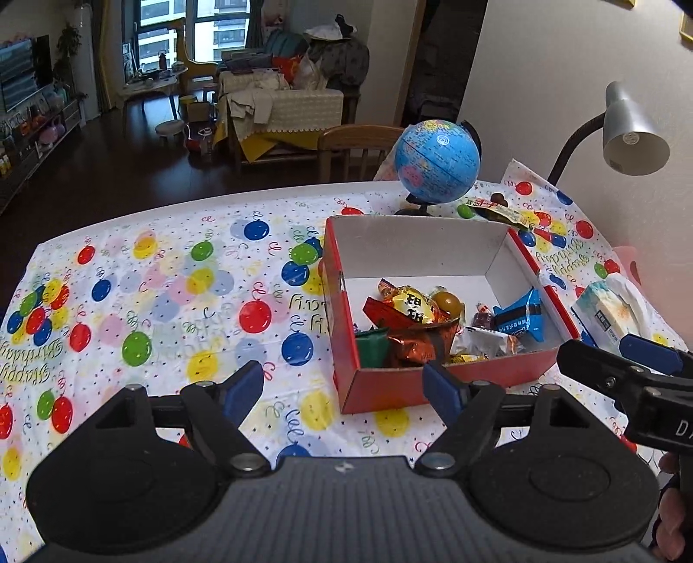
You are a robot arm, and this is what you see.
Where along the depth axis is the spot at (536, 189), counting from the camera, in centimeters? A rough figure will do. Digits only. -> 63
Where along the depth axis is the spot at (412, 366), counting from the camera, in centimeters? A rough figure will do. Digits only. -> 30
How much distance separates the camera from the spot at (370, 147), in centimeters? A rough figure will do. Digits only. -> 88
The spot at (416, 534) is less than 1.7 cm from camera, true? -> nope
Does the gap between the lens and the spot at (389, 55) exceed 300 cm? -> nope
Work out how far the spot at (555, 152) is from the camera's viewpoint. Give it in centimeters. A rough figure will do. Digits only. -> 75
